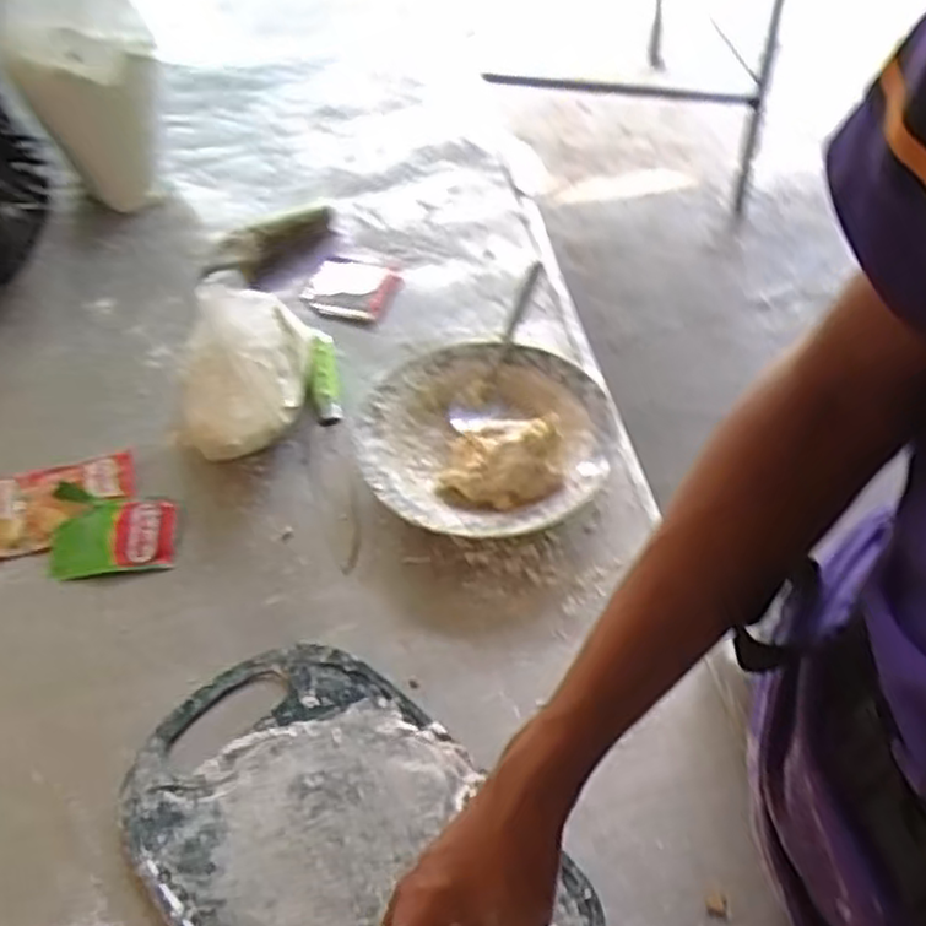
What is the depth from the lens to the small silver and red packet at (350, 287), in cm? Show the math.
Edge pixels: (307, 281), (393, 298)
Real size parallel to the image plane ≈ 8.2 cm
Apparent size = √((393 − 307)² + (298 − 281)²) = 88 px
Focal length ≈ 890 px
Depth = focal length × real size / apparent size = 890 × 8.2 / 88 = 82.9 cm
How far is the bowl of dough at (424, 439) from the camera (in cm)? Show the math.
Edge pixels: (354, 439), (613, 439)
Real size parallel to the image plane ≈ 20.4 cm
Apparent size = 613 − 354 = 259 px
Depth = focal length × real size / apparent size = 890 × 20.4 / 259 = 70.1 cm
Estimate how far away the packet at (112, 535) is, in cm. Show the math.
Edge pixels: (50, 546), (176, 530)
Real size parallel to the image plane ≈ 9.4 cm
Apparent size = √((176 − 50)² + (546 − 530)²) = 127 px
Depth = focal length × real size / apparent size = 890 × 9.4 / 127 = 65.9 cm
